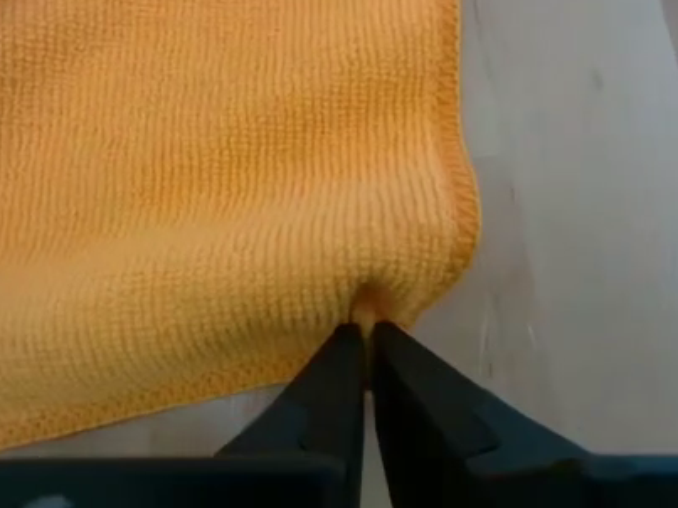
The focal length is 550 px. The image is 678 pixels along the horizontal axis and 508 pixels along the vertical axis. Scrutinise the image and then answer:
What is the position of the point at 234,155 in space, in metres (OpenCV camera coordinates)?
(-0.022, -0.021, 0.114)

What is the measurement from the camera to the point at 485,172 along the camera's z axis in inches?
4.19

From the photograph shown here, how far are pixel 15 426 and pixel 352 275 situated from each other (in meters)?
0.076

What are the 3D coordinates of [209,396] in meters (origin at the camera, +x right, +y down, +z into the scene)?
(-0.027, 0.029, 0.110)

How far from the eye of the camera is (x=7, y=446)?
0.107m

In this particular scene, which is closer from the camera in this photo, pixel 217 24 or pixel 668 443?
pixel 668 443

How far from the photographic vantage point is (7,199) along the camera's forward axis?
0.116 meters

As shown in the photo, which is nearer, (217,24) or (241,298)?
(241,298)

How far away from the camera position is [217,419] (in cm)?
11.0

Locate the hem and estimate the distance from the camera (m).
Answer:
[364,310], 0.106 m

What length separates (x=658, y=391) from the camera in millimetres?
100

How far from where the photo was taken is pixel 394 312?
4.17 inches

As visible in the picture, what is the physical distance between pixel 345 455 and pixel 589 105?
86 mm

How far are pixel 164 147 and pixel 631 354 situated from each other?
0.330 ft

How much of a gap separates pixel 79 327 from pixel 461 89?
88mm

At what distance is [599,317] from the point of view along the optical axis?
0.102m

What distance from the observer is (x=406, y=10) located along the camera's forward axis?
115 mm
